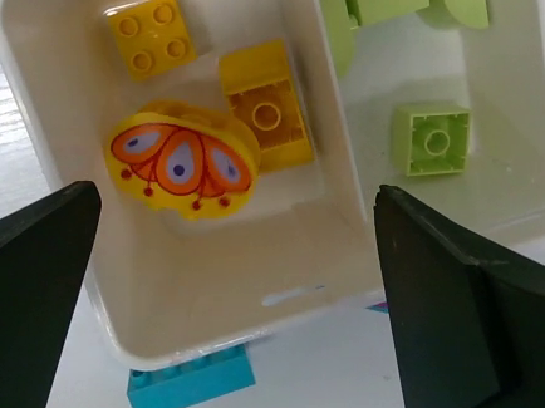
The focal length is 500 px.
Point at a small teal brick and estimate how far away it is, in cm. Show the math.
Pixel: (163, 392)
Edges: (128, 399), (249, 361)
Size in the image = sqrt((249 - 128)**2 + (399 - 361)**2) = 127 px
Actual size ~ 6.4 cm
Distance from the camera = focal length * actual size / size in the image = 500 * 6.4 / 127 = 25.2 cm
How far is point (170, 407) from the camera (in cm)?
25.0
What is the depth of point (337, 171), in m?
0.225
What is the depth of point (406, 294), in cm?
11.3
